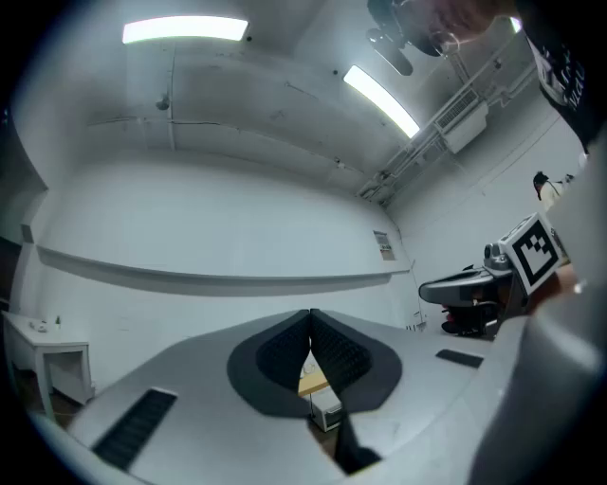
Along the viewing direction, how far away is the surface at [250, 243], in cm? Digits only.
130.9
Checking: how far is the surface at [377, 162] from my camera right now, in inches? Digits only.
91.5
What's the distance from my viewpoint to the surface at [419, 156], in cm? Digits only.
217.5
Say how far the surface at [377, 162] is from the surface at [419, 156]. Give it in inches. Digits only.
38.2
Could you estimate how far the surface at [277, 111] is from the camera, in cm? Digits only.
146.9
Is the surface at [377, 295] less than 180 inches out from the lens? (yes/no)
yes
